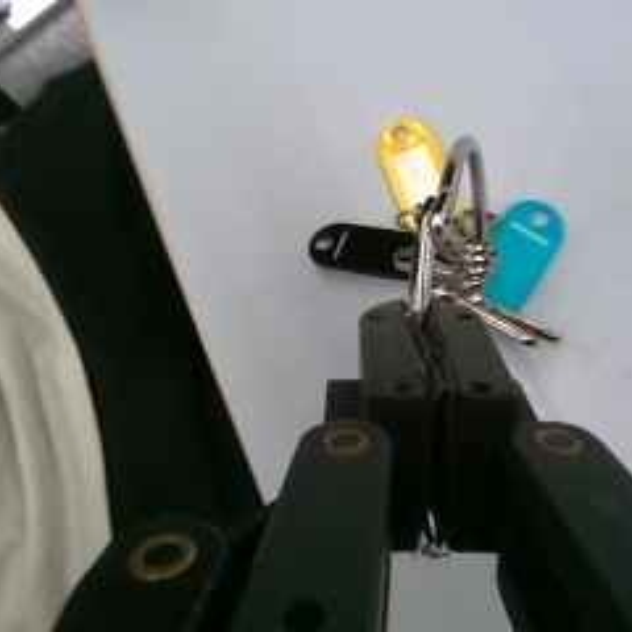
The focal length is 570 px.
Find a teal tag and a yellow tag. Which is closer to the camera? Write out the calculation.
Teal tag: pixel (530, 227), depth ≈ 19.4 cm
Yellow tag: pixel (409, 154), depth ≈ 21.7 cm
Depths: 19.4 < 21.7
Answer: teal tag
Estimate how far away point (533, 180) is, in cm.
20.4
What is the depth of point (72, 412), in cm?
33.7
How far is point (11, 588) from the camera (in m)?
0.307
